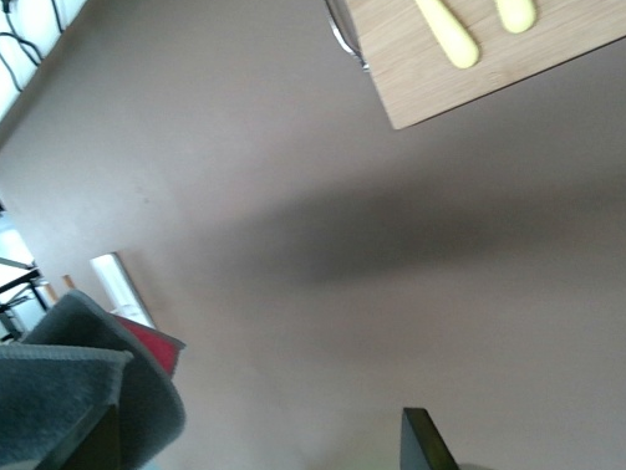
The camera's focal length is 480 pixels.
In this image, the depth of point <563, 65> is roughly 37 centimetres.
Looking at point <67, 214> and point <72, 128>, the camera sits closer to point <72, 128>.
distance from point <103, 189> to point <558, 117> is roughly 77 centimetres
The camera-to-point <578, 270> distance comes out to 43 centimetres.
